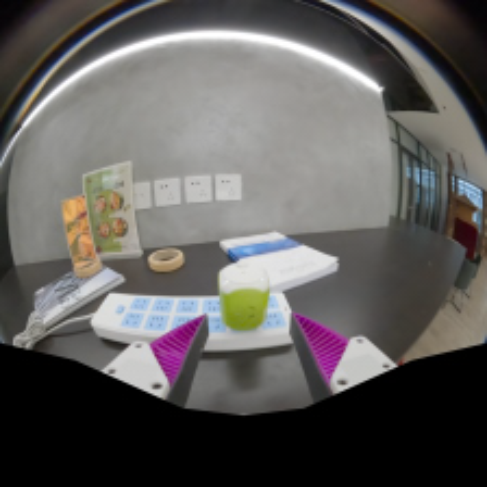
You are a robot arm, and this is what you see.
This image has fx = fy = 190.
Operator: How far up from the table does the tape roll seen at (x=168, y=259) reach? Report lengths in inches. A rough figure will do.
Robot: 1
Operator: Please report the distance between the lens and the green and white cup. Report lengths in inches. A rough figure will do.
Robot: 8
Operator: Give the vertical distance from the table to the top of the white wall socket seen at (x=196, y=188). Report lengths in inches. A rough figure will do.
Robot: 9
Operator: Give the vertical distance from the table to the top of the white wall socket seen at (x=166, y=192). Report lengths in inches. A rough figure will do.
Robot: 9
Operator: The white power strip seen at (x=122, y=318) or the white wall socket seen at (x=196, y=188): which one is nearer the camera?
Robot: white power strip
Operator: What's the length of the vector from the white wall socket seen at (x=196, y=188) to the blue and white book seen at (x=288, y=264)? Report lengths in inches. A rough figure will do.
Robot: 15
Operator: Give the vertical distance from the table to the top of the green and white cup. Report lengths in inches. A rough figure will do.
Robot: 5
